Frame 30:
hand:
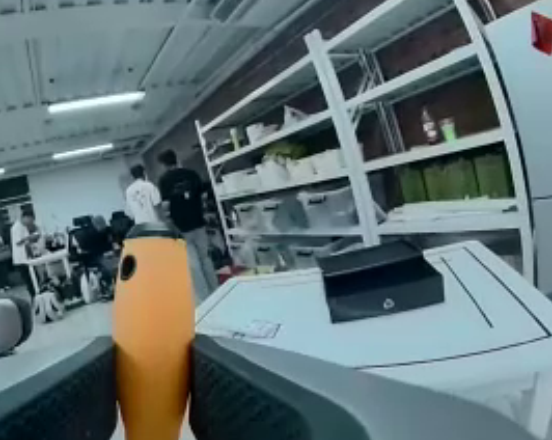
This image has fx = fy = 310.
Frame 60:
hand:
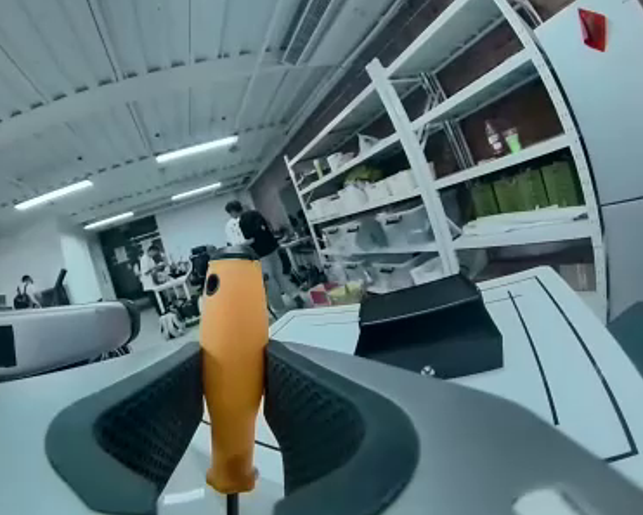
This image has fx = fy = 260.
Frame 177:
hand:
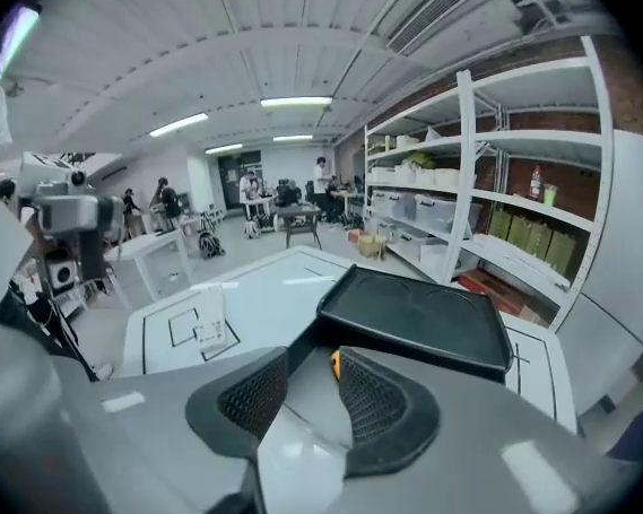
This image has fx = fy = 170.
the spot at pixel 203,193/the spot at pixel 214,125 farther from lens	The spot at pixel 203,193.
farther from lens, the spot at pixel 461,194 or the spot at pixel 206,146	The spot at pixel 206,146.
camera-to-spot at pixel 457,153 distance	1.48 m.
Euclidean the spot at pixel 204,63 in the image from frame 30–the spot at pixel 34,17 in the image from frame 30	2.61 m.
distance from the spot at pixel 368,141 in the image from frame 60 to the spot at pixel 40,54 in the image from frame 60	2.95 m.
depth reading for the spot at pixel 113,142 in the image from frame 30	4.80 m.
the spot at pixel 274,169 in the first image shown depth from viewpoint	2.90 m.
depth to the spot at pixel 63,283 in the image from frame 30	3.46 m.
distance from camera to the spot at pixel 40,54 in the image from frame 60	0.78 m.
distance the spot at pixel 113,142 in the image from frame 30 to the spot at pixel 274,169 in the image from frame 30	3.48 m.
